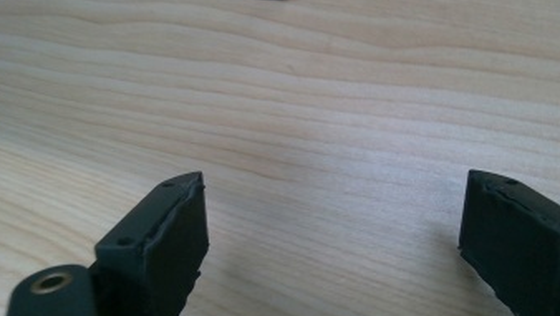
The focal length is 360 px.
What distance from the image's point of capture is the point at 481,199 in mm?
80

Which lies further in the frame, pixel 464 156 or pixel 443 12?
pixel 443 12

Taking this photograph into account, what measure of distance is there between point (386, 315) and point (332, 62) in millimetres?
98

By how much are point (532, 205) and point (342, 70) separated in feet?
0.305

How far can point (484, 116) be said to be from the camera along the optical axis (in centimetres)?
12.8

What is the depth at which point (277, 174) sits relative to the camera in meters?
0.128

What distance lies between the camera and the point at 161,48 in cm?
16.4

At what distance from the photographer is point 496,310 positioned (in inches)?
3.89

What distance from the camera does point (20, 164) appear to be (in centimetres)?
14.3

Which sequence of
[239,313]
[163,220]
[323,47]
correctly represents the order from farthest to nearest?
[323,47] → [239,313] → [163,220]

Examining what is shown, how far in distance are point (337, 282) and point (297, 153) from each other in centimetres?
4.7

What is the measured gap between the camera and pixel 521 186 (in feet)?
0.254

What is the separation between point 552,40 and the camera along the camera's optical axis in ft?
0.457

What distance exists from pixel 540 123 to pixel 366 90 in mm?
64

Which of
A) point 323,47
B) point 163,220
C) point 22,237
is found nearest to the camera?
point 163,220

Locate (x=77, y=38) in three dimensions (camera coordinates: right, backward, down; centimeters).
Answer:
(-9.4, -17.4, -5.5)

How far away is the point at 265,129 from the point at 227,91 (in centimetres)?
2.5

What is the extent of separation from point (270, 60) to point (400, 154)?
0.067m

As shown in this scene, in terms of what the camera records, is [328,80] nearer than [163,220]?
No

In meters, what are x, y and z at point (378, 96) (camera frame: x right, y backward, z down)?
(0.038, -0.138, -0.024)

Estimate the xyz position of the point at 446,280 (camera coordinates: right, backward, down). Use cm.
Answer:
(5.0, -10.4, 3.7)

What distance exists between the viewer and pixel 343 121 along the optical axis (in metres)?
0.134

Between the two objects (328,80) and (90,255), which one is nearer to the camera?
(90,255)
